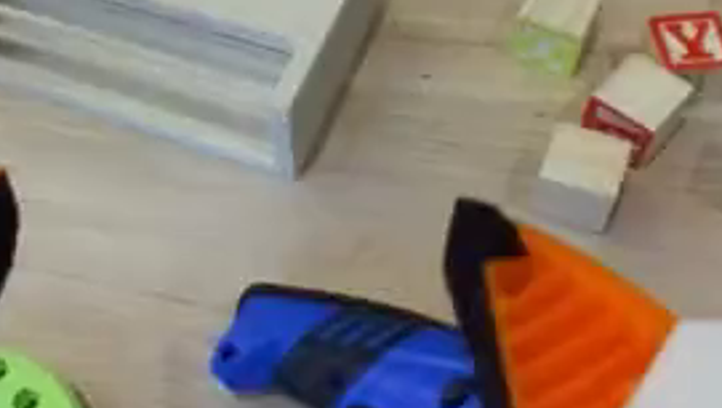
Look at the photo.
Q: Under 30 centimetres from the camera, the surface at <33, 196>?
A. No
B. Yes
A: A. No
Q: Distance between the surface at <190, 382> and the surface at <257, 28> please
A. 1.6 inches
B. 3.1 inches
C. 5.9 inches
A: C. 5.9 inches
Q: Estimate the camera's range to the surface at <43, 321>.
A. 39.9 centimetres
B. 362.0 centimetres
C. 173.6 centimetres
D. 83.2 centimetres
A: A. 39.9 centimetres
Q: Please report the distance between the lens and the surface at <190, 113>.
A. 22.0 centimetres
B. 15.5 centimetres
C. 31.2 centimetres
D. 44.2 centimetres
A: D. 44.2 centimetres
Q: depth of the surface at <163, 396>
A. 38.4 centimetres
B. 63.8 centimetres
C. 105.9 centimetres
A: A. 38.4 centimetres
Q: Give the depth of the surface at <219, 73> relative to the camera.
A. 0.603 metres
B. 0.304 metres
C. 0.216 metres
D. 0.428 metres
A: D. 0.428 metres
